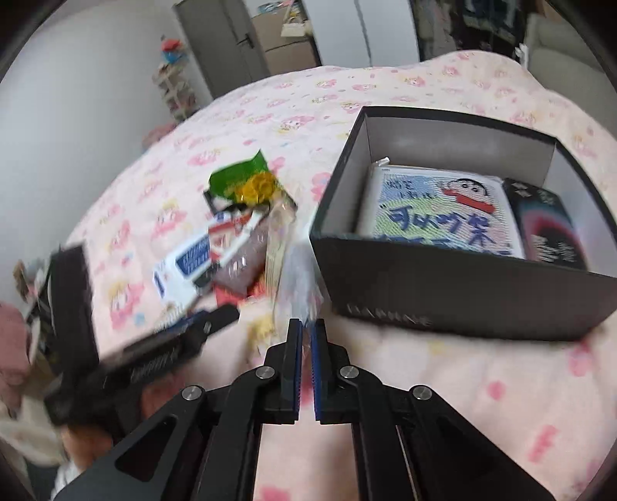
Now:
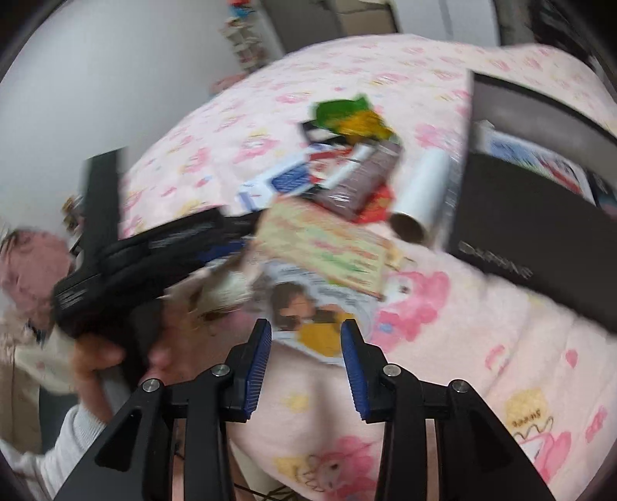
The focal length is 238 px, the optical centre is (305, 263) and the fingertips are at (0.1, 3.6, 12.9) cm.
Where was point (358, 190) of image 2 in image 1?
[247, 265]
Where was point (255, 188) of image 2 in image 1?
[166, 269]
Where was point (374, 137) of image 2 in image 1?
[267, 200]
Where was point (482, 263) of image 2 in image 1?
[375, 319]
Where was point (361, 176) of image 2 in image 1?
[249, 250]
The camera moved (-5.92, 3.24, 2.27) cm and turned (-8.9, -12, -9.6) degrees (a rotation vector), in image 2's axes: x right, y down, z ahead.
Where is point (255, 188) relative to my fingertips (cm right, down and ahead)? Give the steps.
In image 1: (166, 269)
Lens distortion: too large to triangulate
Depth ≈ 28.7 cm
Right of the camera ≈ -6.3 cm
Down from the camera ≈ -9.5 cm
Offset = (right, down, depth) − fingertips = (-6.3, -9.5, 28.7) − (0.1, 3.6, 12.9) = (-6.4, -13.1, 15.8) cm
Between the fingers? no
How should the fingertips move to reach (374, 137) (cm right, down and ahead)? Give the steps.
In image 1: (267, 200)
Lens distortion: too large to triangulate
Depth ≈ 25.9 cm
Right of the camera ≈ 8.7 cm
Down from the camera ≈ -15.8 cm
Offset = (right, down, depth) − fingertips = (8.7, -15.8, 25.9) − (0.1, 3.6, 12.9) = (8.6, -19.4, 13.0) cm
Between the fingers? no
